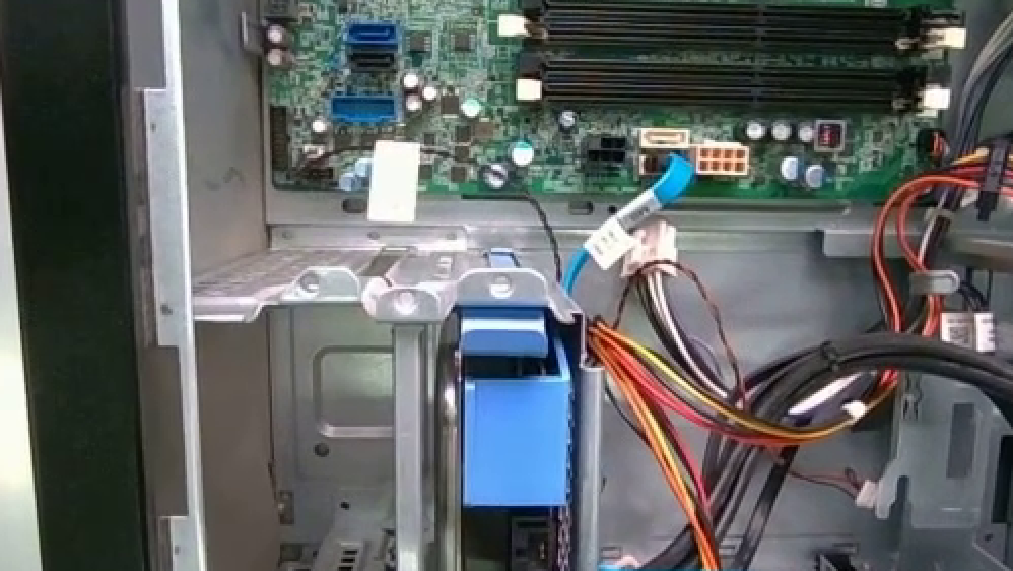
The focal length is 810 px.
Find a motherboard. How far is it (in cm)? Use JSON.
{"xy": [559, 1], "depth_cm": 27.3}
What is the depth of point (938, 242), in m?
0.283
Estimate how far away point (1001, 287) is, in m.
0.263
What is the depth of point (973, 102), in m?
0.285
